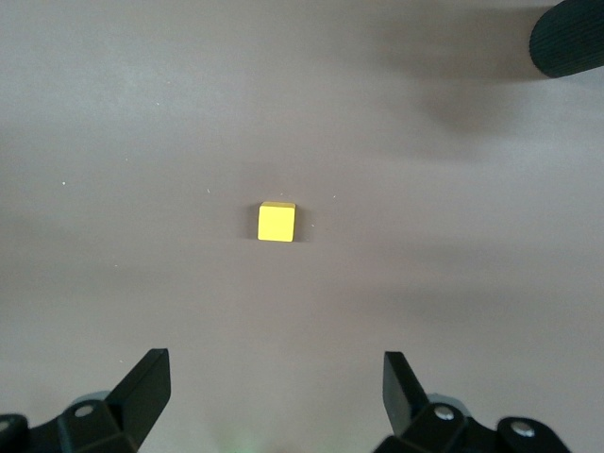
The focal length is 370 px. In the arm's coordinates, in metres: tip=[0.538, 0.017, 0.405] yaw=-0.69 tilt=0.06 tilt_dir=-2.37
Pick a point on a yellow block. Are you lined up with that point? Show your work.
Yellow block: at (276, 219)
Where the gripper would land: (296, 219)
Offset right in the picture ≈ -0.028 m
Offset up in the picture ≈ 0.008 m
Picture right, in the arm's axes = (cos(yaw), sin(yaw)) = (cos(-0.69), sin(-0.69)) = (0.771, -0.637)
Picture up, in the arm's axes = (-sin(yaw), cos(yaw)) = (0.637, 0.771)
Move = offset right · picture right + offset up · picture up = -0.028 · (0.771, -0.637) + 0.008 · (0.637, 0.771) = (-0.016, 0.024) m
Goal = tip + move = (0.538, 0.017) + (-0.016, 0.024) = (0.522, 0.041) m
Length of the move = √((-0.016)² + 0.024²) = 0.029 m
Lined up (within 0.02 m)? 0.029 ≥ 0.02, so no
